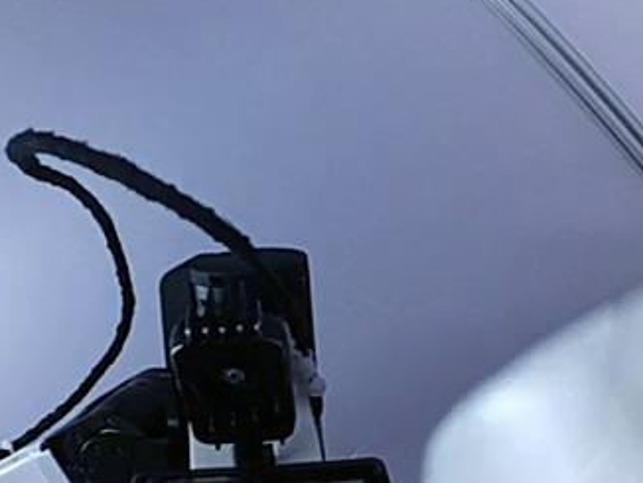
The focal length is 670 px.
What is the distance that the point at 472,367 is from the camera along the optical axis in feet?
2.270

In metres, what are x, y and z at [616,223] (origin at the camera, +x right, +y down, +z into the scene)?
(0.341, -0.022, 0.726)

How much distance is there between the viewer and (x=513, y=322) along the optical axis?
70.2 cm

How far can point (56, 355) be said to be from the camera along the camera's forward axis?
64.9 centimetres

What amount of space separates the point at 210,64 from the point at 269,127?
0.096m

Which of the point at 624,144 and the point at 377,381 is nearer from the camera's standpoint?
the point at 377,381

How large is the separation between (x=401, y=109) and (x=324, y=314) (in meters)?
0.235

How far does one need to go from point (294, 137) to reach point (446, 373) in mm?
296

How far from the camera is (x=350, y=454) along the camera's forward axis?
67.1cm

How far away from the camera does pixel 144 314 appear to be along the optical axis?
66.3cm

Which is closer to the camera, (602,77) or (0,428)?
(0,428)

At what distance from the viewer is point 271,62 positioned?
0.702 m

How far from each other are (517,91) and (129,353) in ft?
1.680

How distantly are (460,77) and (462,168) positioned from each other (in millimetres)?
105

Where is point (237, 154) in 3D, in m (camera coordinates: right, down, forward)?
(-0.087, -0.090, 0.688)

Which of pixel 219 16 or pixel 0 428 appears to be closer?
pixel 0 428

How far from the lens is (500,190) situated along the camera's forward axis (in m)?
0.715

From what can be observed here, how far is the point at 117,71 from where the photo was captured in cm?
68.4

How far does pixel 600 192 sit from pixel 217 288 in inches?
25.03

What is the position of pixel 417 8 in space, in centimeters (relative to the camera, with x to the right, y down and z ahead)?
(10.6, -26.6, 72.7)

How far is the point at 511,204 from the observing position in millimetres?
715
